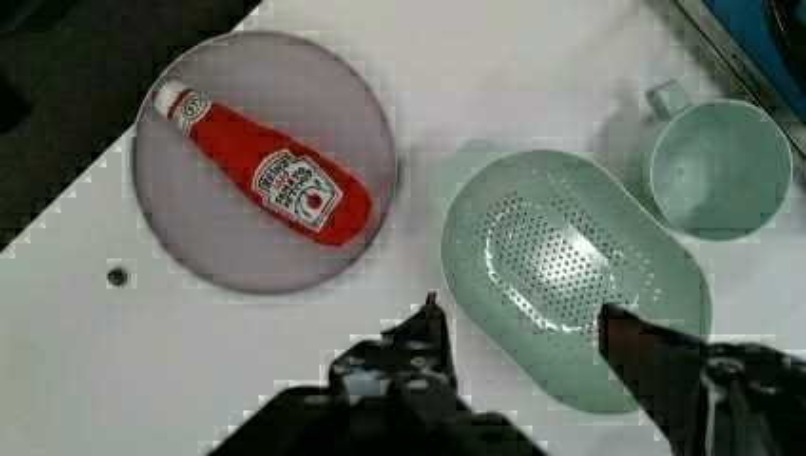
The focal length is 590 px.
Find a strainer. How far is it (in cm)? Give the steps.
Pixel: (557, 249)
Opposite edges: (502, 346), (638, 206)
Size in pixels = √((638 - 502)² + (346 - 206)²) = 195 px
True size ≈ 17.0 cm
Depth = focal length × true size / size in pixels = 590 × 17.0 / 195 = 51.4 cm
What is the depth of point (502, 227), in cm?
53.4
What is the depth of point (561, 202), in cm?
52.3
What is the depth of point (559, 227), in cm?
53.1
